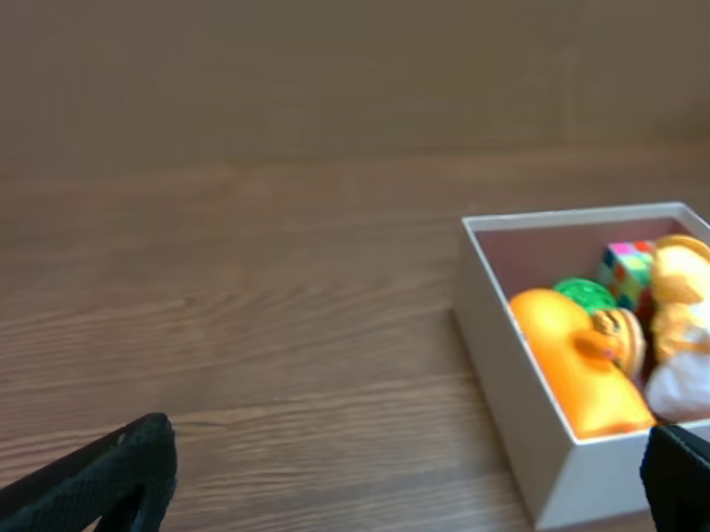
What's the left-right separation from the fingertips to the orange toy?

10.7 cm right

remaining TCP advance to the colour cube?

28.1 cm

Which way is the colour cube from the fingertips, left or right, and how far?

17.3 cm right

How far does the hand need to go straight ahead to be even with the orange toy?

14.2 cm

